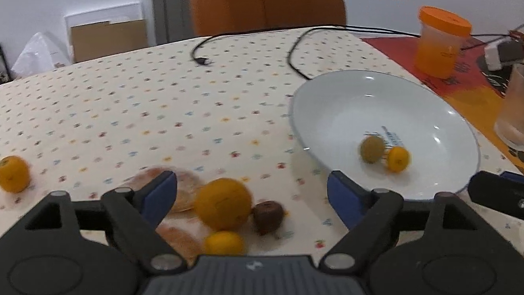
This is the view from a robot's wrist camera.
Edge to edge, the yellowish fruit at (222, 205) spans 4.1 cm.
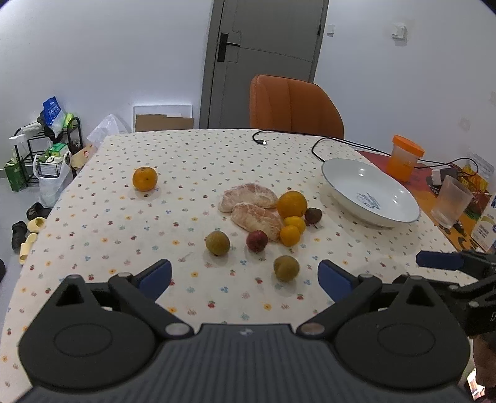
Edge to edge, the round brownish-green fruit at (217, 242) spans 2.5 cm.
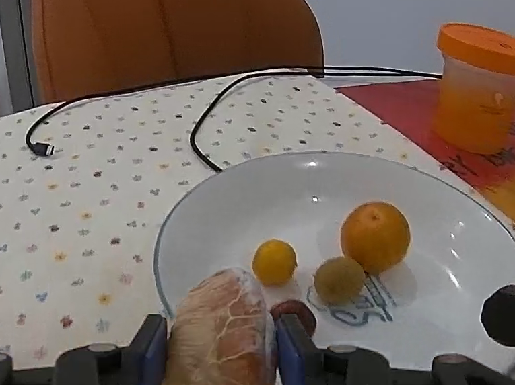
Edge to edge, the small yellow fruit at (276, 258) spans 2.5 cm.
